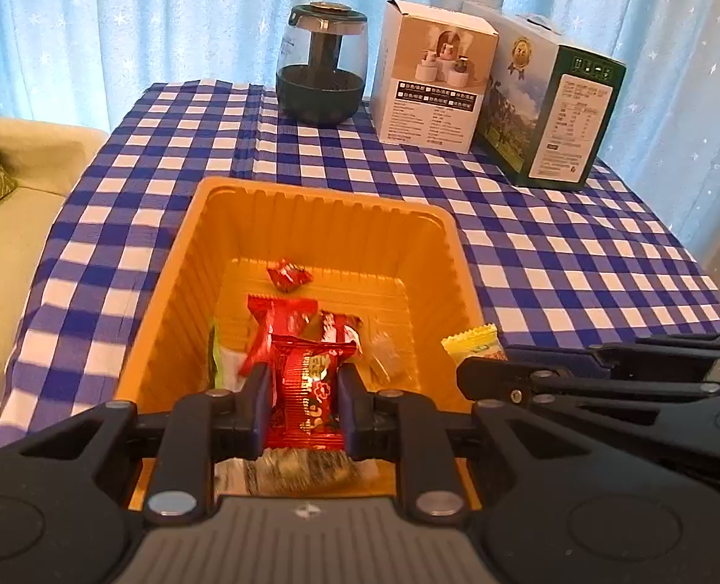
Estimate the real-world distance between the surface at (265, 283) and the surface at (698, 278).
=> 58.3 cm
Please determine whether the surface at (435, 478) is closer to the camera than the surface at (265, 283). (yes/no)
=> yes
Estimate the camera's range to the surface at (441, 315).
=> 33.2 cm
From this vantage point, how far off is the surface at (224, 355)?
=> 29.2 cm
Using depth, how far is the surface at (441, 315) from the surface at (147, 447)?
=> 26.8 cm
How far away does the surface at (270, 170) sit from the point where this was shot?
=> 49.2 cm
